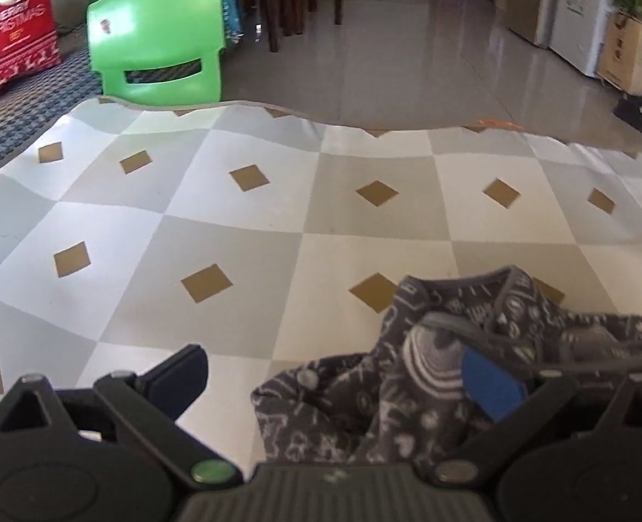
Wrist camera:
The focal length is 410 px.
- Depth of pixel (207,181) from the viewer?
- It's roughly 523 mm from the lens.
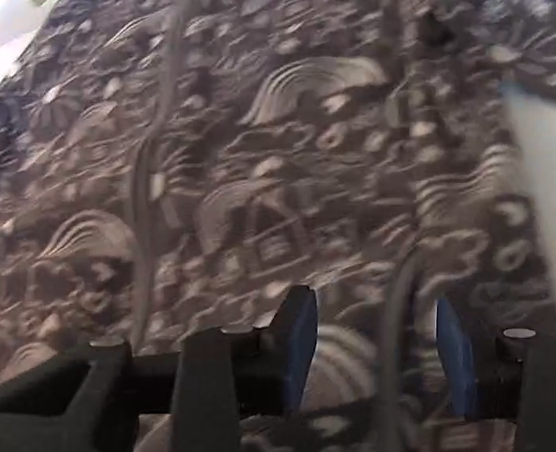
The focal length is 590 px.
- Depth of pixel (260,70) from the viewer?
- It's roughly 341 mm from the lens.
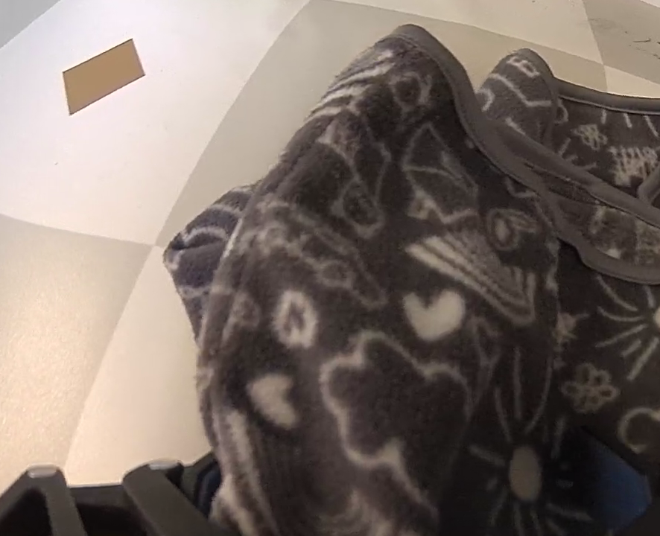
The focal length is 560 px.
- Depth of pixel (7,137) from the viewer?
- It's roughly 237 mm from the lens.
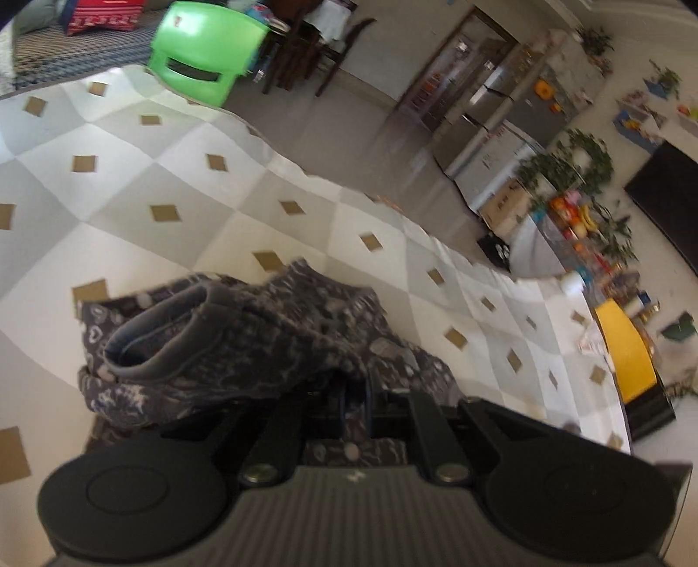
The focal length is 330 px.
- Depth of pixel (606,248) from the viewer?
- It's roughly 1451 mm from the lens.
